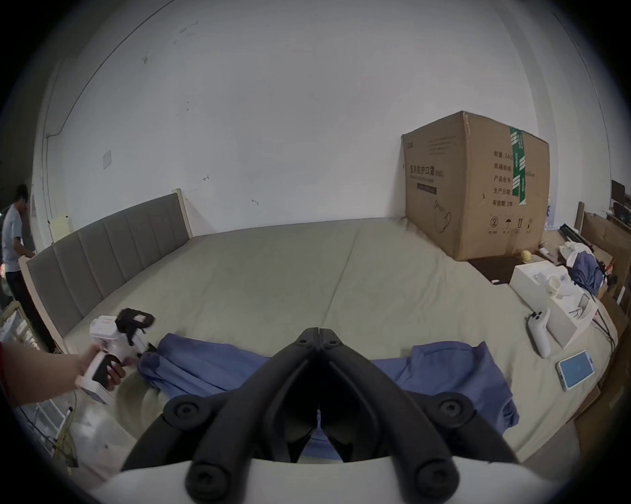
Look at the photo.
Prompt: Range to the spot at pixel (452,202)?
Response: 54.2 cm.

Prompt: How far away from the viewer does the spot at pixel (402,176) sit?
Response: 101.2 cm.

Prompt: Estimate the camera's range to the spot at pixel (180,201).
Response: 115.2 cm.

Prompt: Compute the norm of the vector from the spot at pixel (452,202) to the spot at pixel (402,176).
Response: 54.9 cm.

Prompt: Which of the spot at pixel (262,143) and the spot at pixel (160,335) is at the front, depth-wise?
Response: The spot at pixel (160,335).

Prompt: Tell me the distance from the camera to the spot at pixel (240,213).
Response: 119.3 cm.

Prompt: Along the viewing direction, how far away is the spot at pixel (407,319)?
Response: 36.2 cm.

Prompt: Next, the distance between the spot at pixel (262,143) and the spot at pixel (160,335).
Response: 108.0 cm.

